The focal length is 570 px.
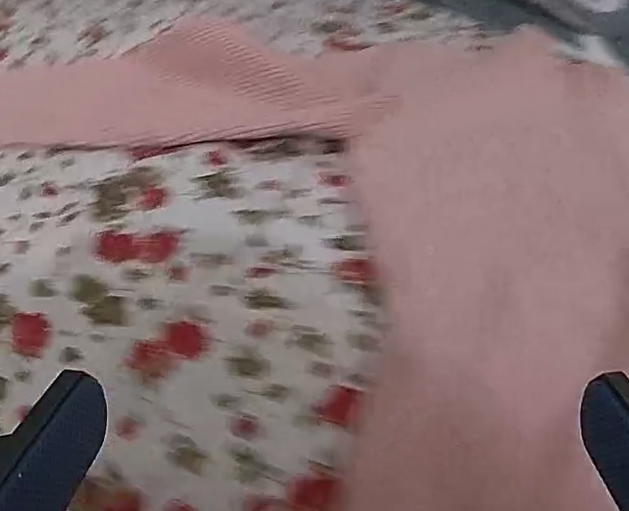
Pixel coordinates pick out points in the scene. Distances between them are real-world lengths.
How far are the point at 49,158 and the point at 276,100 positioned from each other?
142 mm

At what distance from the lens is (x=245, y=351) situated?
9.01 inches

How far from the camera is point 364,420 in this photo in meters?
0.211

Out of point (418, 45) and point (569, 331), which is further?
point (418, 45)

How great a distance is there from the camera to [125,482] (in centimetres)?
19.2

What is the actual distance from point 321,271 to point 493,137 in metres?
0.179

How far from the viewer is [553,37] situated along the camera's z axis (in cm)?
51.2

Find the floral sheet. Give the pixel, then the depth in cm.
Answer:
(1, 275), 23.7 cm

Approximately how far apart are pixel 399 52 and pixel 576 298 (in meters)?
0.276

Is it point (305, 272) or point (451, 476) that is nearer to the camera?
point (451, 476)

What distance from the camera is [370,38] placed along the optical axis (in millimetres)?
480

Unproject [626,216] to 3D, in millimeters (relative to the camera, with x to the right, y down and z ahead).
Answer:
(196, -22, 321)

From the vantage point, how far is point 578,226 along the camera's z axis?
30.7cm

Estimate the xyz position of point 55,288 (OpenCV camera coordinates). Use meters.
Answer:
(-0.115, 0.016, 0.236)

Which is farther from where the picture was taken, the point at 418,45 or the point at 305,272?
the point at 418,45

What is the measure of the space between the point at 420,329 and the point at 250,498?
10.1 cm

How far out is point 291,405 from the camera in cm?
21.5

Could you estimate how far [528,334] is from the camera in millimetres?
242
